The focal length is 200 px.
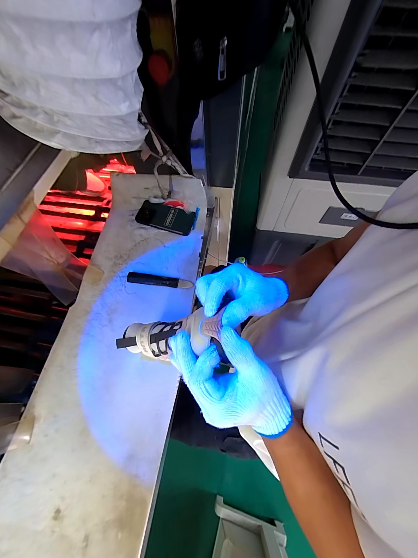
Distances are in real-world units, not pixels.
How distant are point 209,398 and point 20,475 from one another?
44.4cm

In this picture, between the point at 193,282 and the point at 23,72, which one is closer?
the point at 23,72

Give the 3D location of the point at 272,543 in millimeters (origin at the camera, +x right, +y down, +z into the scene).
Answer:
(245, 1021, 783)

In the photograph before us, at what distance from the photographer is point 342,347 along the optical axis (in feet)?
0.644

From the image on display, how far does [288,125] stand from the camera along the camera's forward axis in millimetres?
511

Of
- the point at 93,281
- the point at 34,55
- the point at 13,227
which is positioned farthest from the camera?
the point at 93,281

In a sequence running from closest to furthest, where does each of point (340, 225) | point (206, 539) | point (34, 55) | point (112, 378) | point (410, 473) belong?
point (410, 473)
point (34, 55)
point (112, 378)
point (340, 225)
point (206, 539)

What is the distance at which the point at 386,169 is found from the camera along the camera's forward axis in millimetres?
543

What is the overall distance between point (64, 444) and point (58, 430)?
0.099ft

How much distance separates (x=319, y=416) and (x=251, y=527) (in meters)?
1.033

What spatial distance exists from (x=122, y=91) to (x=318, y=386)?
0.455 metres

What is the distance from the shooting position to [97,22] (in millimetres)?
216

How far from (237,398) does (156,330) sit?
0.569ft

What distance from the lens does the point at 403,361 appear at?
0.518 ft

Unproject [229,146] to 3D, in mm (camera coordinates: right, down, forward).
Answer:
(54, -341, 522)

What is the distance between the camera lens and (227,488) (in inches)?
36.57

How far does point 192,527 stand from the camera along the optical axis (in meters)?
0.997

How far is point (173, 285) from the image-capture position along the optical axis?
510 millimetres

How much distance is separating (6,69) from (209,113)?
0.956ft

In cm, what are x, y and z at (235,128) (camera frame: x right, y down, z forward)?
(6.0, -34.8, 46.8)

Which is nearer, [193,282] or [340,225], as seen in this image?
[193,282]

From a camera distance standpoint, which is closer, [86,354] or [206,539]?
[86,354]

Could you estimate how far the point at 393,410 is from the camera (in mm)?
158
